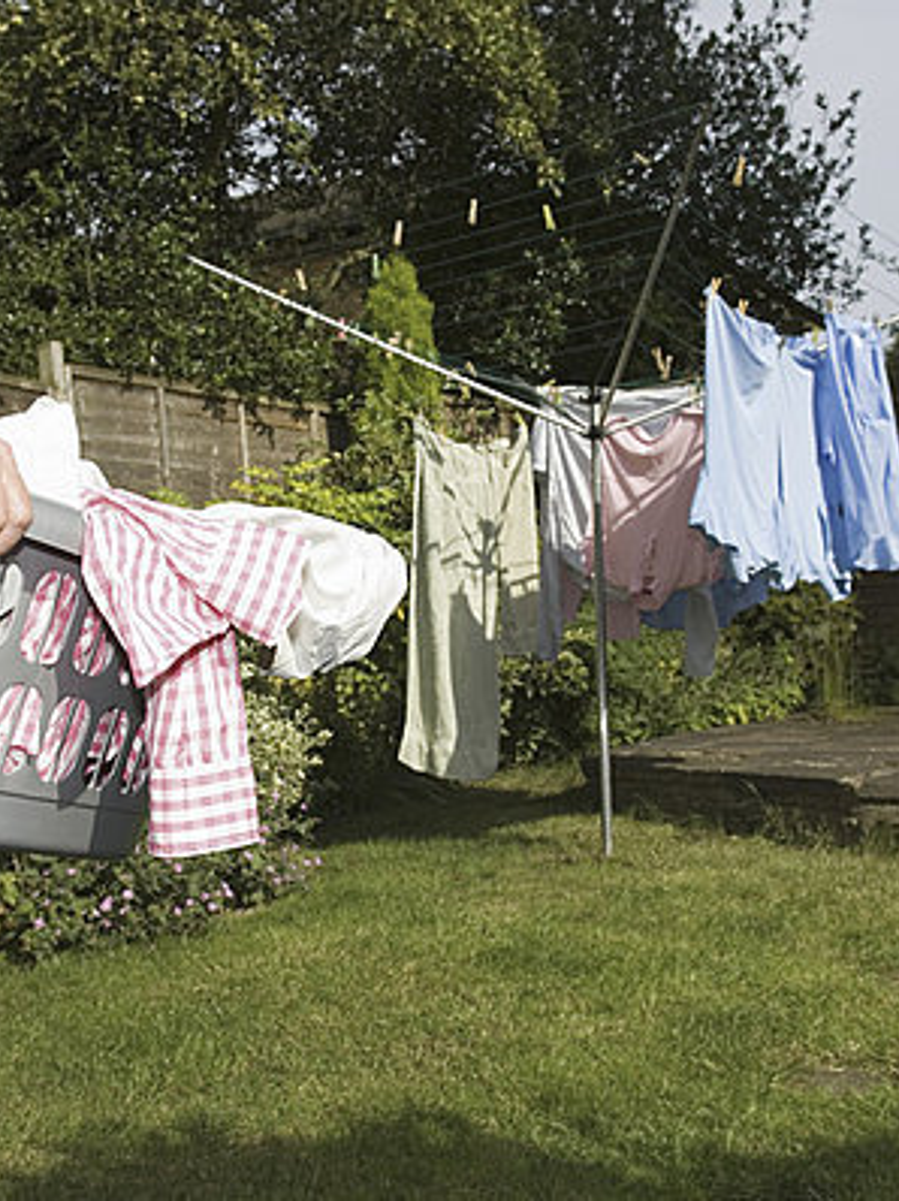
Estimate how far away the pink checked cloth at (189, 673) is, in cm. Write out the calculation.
Edge pixels: (189, 509), (189, 858)
Real size ~ 28.9 cm
Size in pixels = 858 - 509 = 349 px
Focal length ~ 1540 px
Distance = focal length * real size / size in pixels = 1540 * 28.9 / 349 = 127.5 cm
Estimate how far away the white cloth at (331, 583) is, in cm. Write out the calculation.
Edge pixels: (204, 510), (406, 594)
Real size ~ 19.7 cm
Size in pixels = sqrt((406 - 204)**2 + (594 - 510)**2) = 219 px
Distance = focal length * real size / size in pixels = 1540 * 19.7 / 219 = 138.5 cm
